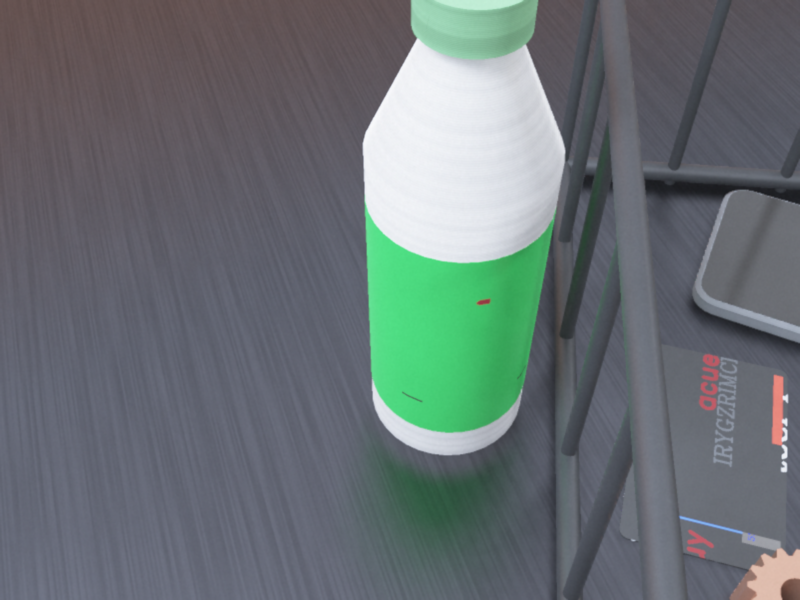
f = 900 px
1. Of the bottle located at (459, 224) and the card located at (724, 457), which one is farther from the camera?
the card
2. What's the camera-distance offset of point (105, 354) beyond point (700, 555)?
Depth difference is 54 mm.
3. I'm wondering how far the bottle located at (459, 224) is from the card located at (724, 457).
153 mm or so.
